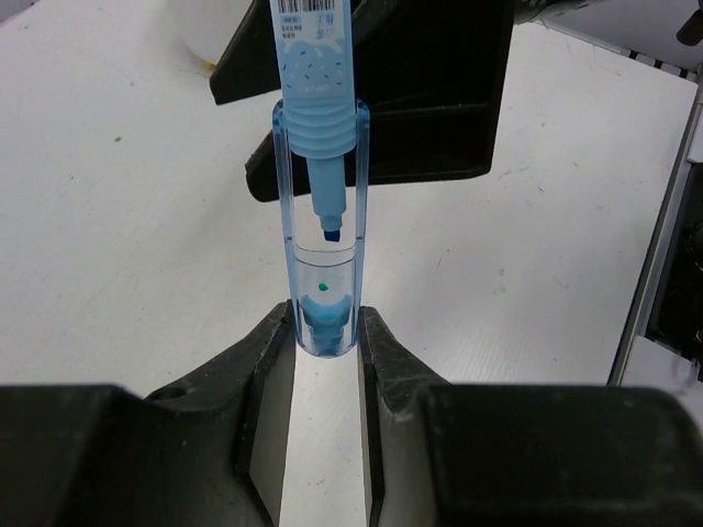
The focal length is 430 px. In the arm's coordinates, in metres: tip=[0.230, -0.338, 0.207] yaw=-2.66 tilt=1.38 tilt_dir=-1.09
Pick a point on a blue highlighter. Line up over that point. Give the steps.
Blue highlighter: at (321, 123)
Where the gripper would land: (327, 316)
Error right in the picture ≈ -0.003 m
Error up in the picture ≈ 0.030 m
Picture right, in the arm's axes = (cos(yaw), sin(yaw)) = (cos(-2.66), sin(-2.66)) = (-0.886, -0.463)
Picture up, in the arm's axes = (-sin(yaw), cos(yaw)) = (0.463, -0.886)
Move = error right × picture right + error up × picture up = -0.003 × (-0.886, -0.463) + 0.030 × (0.463, -0.886) = (0.017, -0.025) m
New position = tip + move = (0.230, -0.338) + (0.017, -0.025) = (0.247, -0.363) m
Distance to move = √(0.017² + (-0.025)²) = 0.030 m
Lined up before the move (within 0.02 m)? 0.030 ≥ 0.02, so no
